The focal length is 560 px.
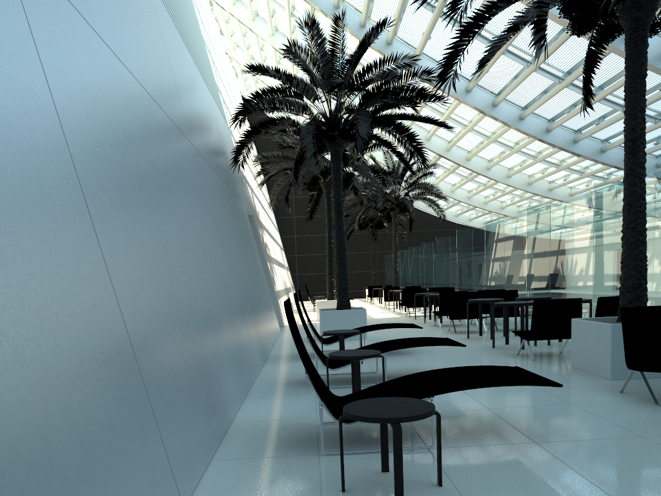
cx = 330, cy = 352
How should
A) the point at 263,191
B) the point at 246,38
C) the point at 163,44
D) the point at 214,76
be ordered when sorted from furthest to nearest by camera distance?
the point at 263,191 → the point at 246,38 → the point at 214,76 → the point at 163,44

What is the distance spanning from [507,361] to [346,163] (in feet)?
26.7

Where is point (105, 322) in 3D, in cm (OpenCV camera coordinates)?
(-114, -15, 285)

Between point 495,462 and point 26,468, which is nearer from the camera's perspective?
point 26,468

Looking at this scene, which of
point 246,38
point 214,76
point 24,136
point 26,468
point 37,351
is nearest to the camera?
point 26,468

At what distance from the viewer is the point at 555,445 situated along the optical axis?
4.17 meters

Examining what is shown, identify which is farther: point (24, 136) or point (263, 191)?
point (263, 191)

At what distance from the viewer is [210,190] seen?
27.2ft

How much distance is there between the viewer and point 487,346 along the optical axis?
32.7 feet

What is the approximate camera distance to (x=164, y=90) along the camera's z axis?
21.8 feet

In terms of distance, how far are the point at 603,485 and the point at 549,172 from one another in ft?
70.0

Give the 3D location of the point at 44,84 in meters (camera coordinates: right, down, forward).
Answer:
(-1.48, -1.38, 2.90)

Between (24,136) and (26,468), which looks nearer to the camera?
(26,468)

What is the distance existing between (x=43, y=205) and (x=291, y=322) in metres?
2.07

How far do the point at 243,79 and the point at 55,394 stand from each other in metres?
34.9

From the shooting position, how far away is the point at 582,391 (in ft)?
19.5

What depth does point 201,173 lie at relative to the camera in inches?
306

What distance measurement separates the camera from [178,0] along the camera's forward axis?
11.3m

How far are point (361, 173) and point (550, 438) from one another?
1304 centimetres

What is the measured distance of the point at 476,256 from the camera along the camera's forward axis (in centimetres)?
1727

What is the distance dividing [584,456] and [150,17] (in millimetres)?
7109

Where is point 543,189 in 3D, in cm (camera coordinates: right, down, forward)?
(914, -701, 2418)

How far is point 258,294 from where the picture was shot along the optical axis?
11286 millimetres
